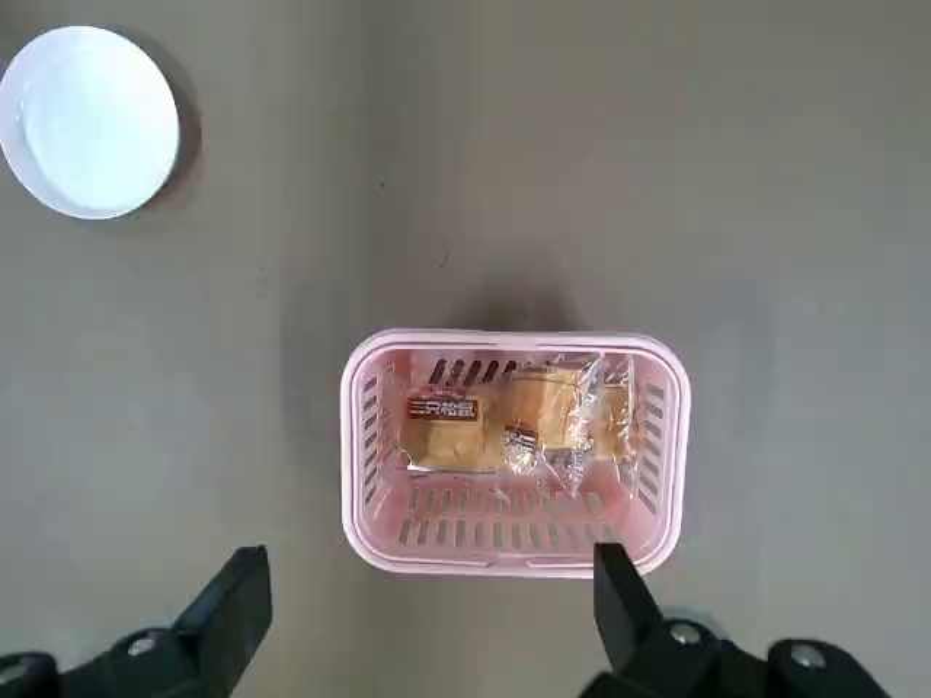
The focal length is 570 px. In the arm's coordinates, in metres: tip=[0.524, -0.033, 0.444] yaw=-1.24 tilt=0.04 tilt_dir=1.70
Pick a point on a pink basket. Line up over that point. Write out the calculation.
Pink basket: pixel (409, 522)
Where the gripper would land: (476, 358)
Error right in the image ≈ -0.060 m
Error up in the image ≈ -0.142 m
Image right, in the arm's axes = (cos(yaw), sin(yaw)) = (cos(-1.24), sin(-1.24)) = (0.325, -0.946)
Image up, in the arm's axes = (-sin(yaw), cos(yaw)) = (0.946, 0.325)
Move = error right × image right + error up × image up = -0.060 × (0.325, -0.946) + (-0.142) × (0.946, 0.325) = (-0.154, 0.011) m
New position = tip + move = (0.524, -0.033) + (-0.154, 0.011) = (0.370, -0.022) m
Length of the move = √((-0.154)² + 0.011²) = 0.154 m
Lined up before the move (within 0.02 m)? 0.154 ≥ 0.02, so no
